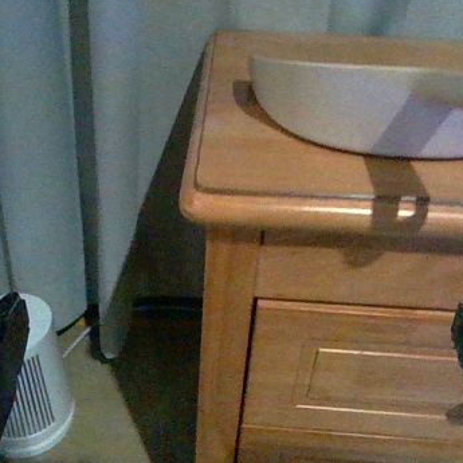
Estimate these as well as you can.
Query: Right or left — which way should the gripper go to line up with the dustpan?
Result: Right.
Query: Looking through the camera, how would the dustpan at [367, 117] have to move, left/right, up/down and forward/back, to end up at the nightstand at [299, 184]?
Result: Left 4.4 cm / down 4.3 cm / back 0.7 cm.
